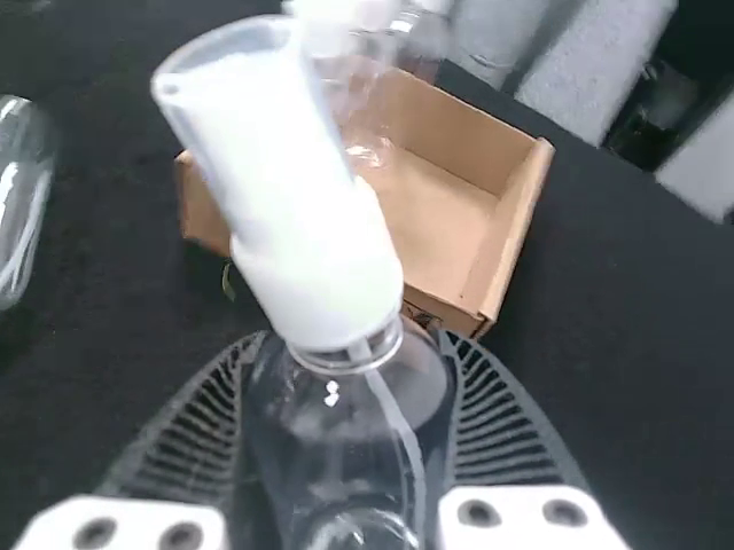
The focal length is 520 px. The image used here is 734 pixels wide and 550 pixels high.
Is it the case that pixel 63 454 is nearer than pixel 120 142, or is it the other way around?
pixel 63 454

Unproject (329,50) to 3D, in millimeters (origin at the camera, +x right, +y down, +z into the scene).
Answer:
(-12, -85, 203)

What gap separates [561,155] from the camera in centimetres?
40.1

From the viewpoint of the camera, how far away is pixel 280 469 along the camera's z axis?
0.323 ft

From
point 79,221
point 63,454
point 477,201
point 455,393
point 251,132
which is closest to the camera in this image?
point 251,132

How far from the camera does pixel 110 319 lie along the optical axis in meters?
0.235

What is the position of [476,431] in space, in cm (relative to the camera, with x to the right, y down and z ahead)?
(2.0, 2.9, 9.2)

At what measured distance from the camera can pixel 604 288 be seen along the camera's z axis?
0.322 metres

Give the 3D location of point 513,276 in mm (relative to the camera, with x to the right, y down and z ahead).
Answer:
(91, 4, 310)

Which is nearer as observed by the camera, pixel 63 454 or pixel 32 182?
pixel 63 454

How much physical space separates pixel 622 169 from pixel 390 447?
1.265 feet

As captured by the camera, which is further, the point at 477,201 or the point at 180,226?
the point at 477,201

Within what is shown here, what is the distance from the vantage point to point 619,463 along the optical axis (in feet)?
0.823

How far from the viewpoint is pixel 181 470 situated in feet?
0.277

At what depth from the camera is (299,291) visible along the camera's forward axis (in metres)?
0.086

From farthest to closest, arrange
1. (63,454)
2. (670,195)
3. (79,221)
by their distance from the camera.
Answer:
1. (670,195)
2. (79,221)
3. (63,454)

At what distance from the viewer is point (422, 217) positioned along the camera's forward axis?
321mm

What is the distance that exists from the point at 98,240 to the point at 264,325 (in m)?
0.093

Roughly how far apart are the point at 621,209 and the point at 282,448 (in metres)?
0.351

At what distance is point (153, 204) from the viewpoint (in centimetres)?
27.9

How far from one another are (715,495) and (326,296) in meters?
0.265

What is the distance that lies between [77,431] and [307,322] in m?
0.162

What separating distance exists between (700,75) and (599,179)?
1384 mm
